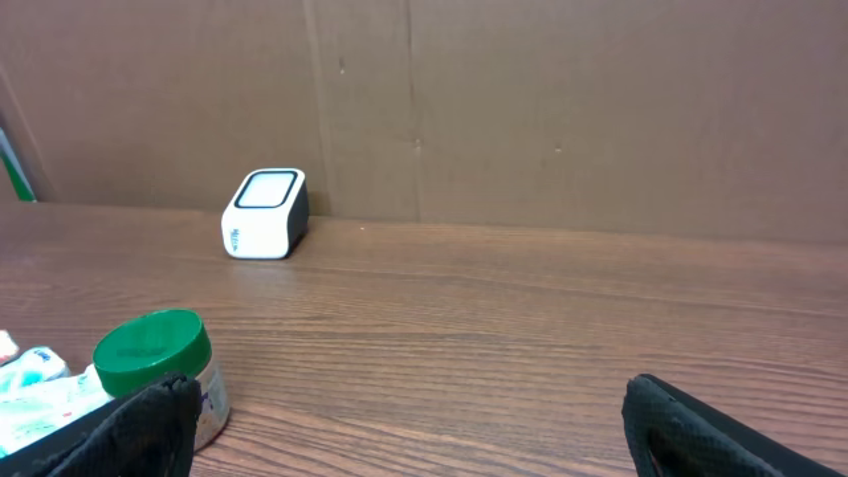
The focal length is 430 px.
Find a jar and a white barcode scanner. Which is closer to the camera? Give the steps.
Jar: at (157, 345), depth ~ 27.8 cm
White barcode scanner: at (266, 213), depth ~ 54.9 cm
Compare the depths: 27.8 < 54.9
Closer to the camera: jar
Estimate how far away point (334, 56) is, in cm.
58.9
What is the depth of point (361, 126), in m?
0.623
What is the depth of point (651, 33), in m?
0.487
